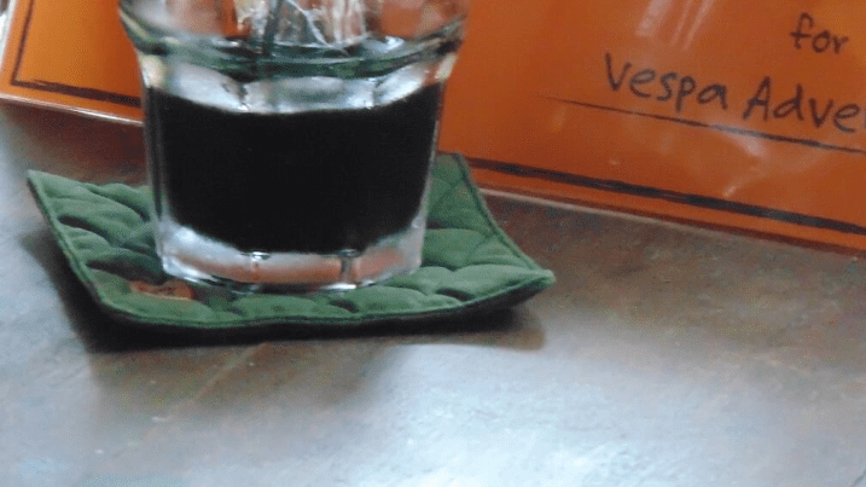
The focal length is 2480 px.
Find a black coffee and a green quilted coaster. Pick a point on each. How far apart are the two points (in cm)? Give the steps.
Black coffee: at (292, 172), depth ≈ 52.8 cm
Green quilted coaster: at (166, 300), depth ≈ 52.0 cm
Offset across the image ≈ 3.7 cm
Depth offset = 52.8 - 52.0 = 0.8 cm
Straight-line distance = sqrt(offset across the image^2 + depth offset^2) = sqrt(3.7^2 + 0.8^2) = 3.8 cm
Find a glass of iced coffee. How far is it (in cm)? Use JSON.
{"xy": [297, 62], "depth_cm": 52.5}
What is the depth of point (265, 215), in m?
0.531
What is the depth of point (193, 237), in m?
0.536
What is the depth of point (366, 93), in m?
0.531
